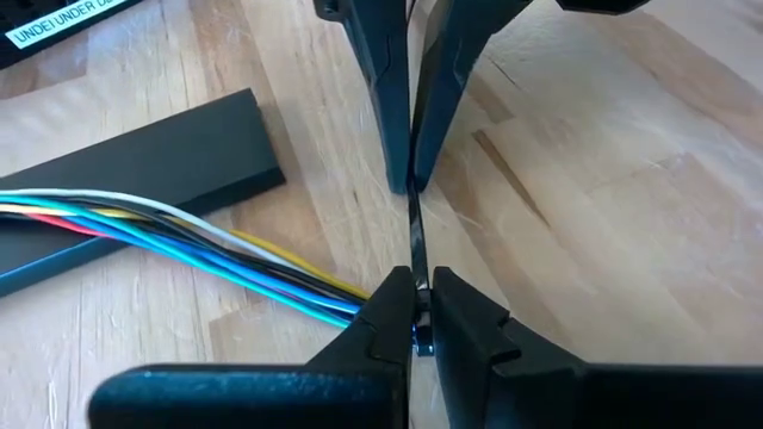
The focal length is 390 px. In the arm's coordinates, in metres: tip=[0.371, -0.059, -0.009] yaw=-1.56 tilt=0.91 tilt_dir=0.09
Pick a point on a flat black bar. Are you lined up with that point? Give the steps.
Flat black bar: pixel (143, 155)
Spot straight below the gripper: (420, 295)
Offset right in the picture ~ -0.104 m
Offset up in the picture ~ 0.057 m
Picture right, in the arm's axes = (cos(yaw), sin(yaw)) = (cos(-1.56), sin(-1.56)) = (0.011, -1.000)
Picture up, in the arm's axes = (-sin(yaw), cos(yaw)) = (1.000, 0.011)
Move = offset right * picture right + offset up * picture up = -0.104 * (0.011, -1.000) + 0.057 * (1.000, 0.011) = (0.056, 0.105) m
Target = tip + move = (0.371, -0.059) + (0.056, 0.105) = (0.427, 0.046) m
Distance to move = sqrt(0.056**2 + 0.105**2) = 0.119 m
Lined up (within 0.02 m)? 0.119 >= 0.02, so no
